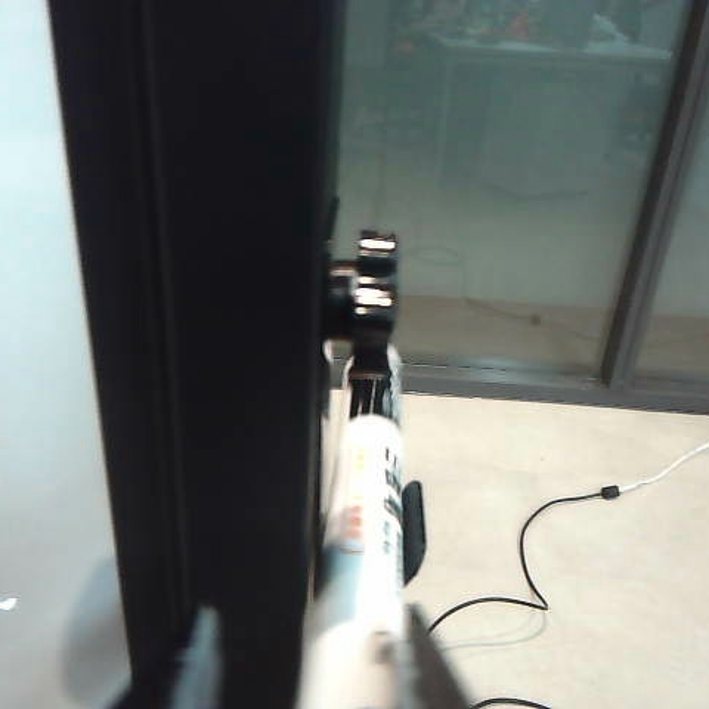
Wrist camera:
Which direction and how far sideways to align the fingertips with the marker pen at x=361, y=502? Reply in plain English.

It's 0.6 centimetres right.

For this image, determine the depth of the marker pen at x=361, y=502. Reply in plain English.

Around 12.1 centimetres.

